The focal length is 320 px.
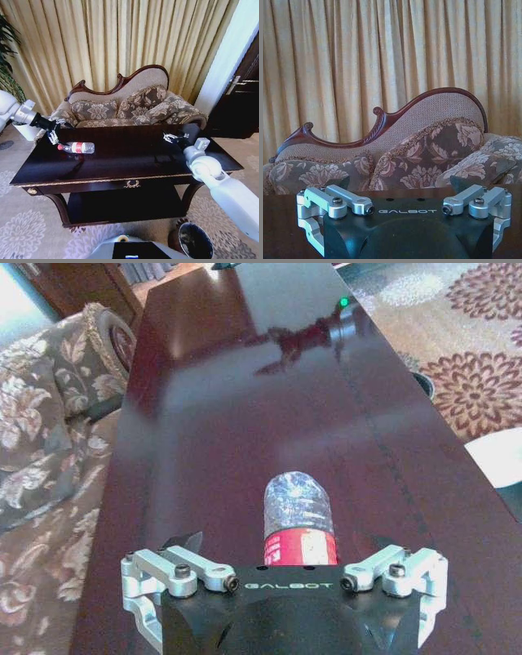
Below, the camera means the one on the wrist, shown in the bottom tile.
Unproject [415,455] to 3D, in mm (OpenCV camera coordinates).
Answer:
(166, -9, 348)

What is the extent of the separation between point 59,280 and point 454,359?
2.141 metres

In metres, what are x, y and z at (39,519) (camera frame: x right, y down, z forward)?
(-0.751, 0.188, 1.075)

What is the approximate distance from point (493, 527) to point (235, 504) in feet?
0.837

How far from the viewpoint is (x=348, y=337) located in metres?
0.503

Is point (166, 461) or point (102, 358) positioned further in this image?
point (102, 358)

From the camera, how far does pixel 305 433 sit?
0.412 m

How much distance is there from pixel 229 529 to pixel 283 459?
108mm

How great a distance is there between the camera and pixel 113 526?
419 millimetres

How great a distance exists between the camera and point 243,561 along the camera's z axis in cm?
33.3

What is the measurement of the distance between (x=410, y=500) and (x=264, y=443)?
0.188 m

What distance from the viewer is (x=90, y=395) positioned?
4.075 ft

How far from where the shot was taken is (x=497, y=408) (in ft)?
3.832

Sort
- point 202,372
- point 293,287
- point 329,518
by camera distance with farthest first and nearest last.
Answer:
point 293,287 > point 202,372 > point 329,518

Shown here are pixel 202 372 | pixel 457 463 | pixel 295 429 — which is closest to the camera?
pixel 457 463

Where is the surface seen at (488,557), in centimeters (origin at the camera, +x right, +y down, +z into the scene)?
(19.1, 8.0, 26.9)

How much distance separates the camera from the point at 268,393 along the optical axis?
1.573ft

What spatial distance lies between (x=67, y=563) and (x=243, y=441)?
807 mm

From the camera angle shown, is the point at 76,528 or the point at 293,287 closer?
the point at 293,287

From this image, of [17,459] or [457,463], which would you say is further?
[17,459]

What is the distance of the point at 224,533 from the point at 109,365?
1.076 m

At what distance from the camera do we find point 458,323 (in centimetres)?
147.2

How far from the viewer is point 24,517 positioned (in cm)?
108.3
